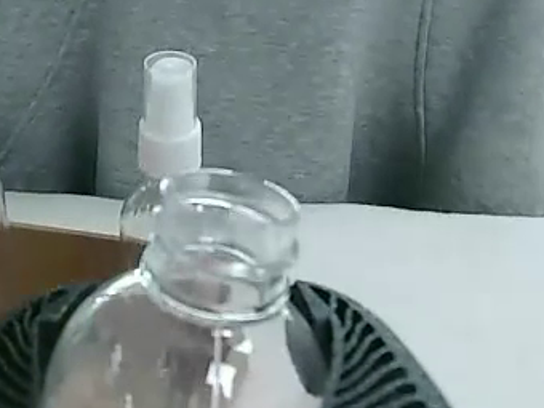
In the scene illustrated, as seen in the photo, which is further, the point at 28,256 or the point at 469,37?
the point at 469,37

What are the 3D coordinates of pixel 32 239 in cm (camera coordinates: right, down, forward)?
(-11.0, 1.6, 32.3)

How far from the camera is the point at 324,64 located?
0.460 meters

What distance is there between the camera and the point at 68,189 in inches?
21.20

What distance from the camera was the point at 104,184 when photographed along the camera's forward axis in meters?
0.513

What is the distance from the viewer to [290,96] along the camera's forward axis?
0.465 m

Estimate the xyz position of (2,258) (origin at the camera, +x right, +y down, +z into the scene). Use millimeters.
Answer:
(-122, 25, 317)

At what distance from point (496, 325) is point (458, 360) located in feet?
0.115

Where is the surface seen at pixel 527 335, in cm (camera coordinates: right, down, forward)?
(11.5, 6.0, 34.6)

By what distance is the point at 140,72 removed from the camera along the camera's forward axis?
458 mm

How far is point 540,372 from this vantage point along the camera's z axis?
324 millimetres

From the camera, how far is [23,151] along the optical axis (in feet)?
1.703

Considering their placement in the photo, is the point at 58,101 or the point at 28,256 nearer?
the point at 28,256

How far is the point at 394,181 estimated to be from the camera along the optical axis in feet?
1.778

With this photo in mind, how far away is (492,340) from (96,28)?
0.983 ft

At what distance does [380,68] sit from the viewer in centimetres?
48.3

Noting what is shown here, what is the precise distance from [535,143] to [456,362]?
0.228 m

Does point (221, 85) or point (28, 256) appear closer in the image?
point (28, 256)

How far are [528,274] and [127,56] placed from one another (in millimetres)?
268

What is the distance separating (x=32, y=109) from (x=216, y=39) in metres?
0.151

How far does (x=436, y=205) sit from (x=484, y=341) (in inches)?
8.46
